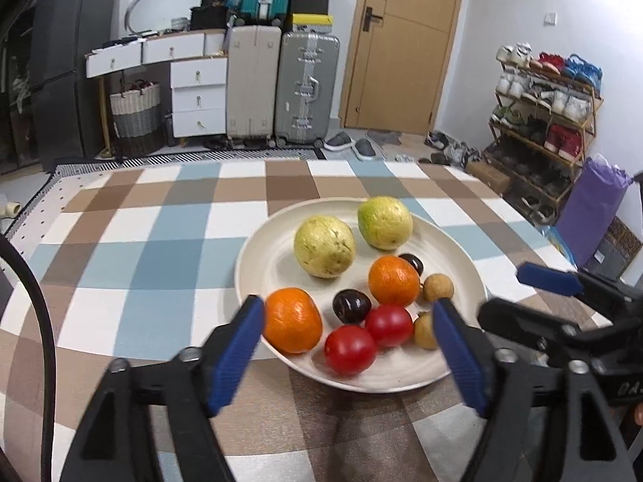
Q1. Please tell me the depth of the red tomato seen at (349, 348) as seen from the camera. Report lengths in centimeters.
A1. About 16.2 cm from the camera.

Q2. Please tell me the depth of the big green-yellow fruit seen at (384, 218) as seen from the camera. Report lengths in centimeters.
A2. About 26.6 cm from the camera.

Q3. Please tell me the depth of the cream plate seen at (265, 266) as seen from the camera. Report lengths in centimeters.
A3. About 24.1 cm from the camera.

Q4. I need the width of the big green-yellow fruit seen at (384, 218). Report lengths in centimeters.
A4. 5.4 cm or so.

